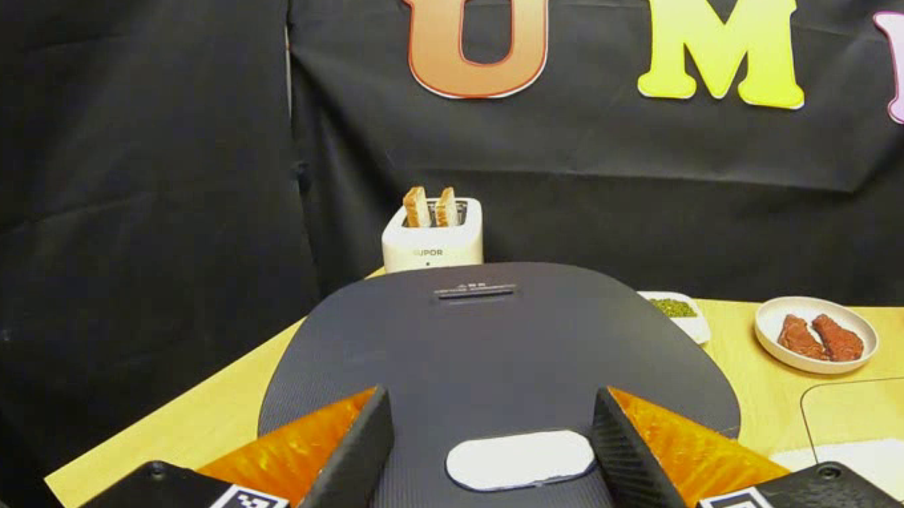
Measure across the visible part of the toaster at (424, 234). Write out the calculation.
Real size ≈ 12.7 cm
Edges: (382, 238), (481, 229)
Apparent size = √((481 - 382)² + (238 - 229)²) = 99 px
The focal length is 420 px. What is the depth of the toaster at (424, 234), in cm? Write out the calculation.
Distance from the camera = focal length × real size / apparent size = 420 × 12.7 / 99 = 53.9 cm
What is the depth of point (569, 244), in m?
0.812
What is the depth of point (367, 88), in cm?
79.5
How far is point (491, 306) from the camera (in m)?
0.246
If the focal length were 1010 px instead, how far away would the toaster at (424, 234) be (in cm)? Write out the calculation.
Distance from the camera = focal length × real size / apparent size = 1010 × 12.7 / 99 = 129.6 cm
